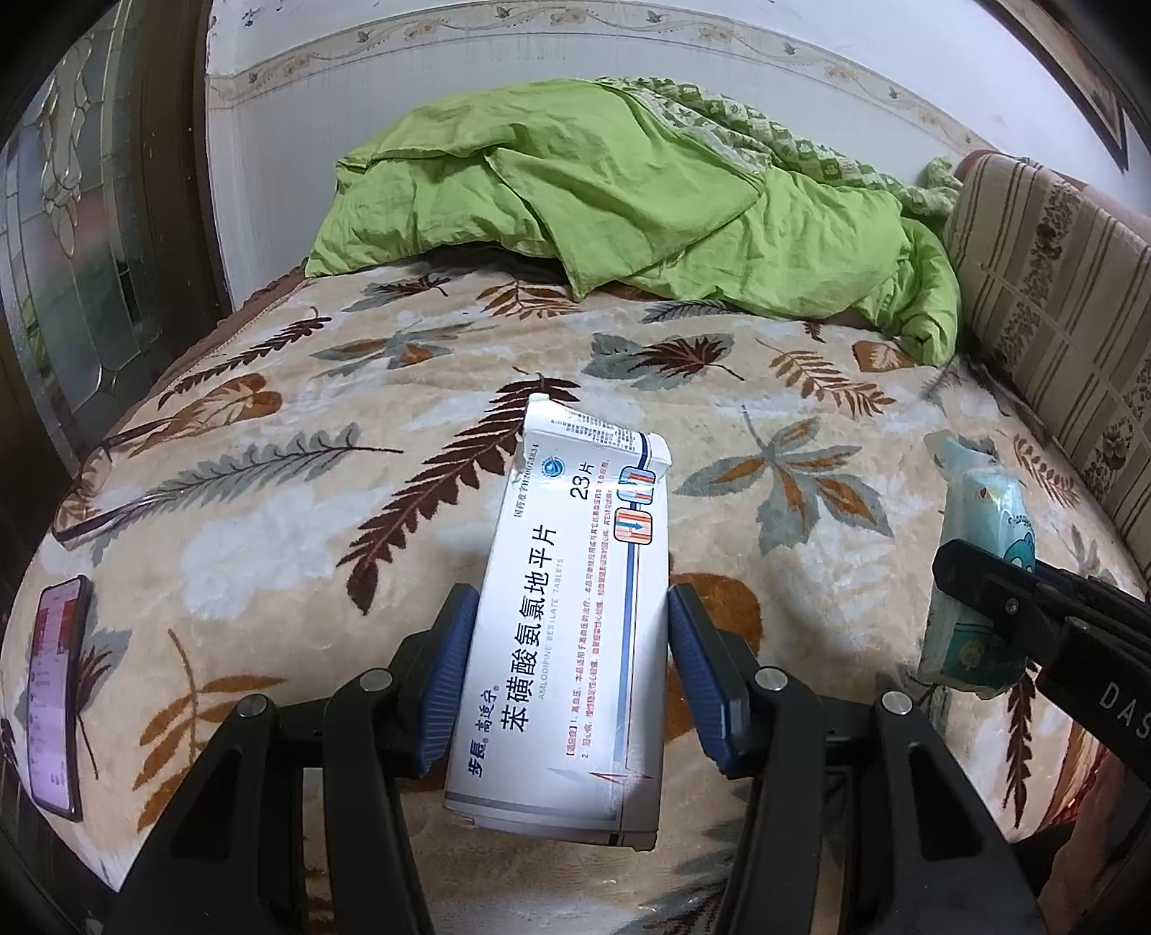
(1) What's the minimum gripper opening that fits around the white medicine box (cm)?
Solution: Best guess: 4.9 cm.
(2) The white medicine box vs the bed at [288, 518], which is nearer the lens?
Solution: Pretty sure it's the white medicine box.
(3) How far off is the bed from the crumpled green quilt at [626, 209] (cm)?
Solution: That's roughly 48.7 cm.
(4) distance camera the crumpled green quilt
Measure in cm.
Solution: I'd estimate 46.5 cm.
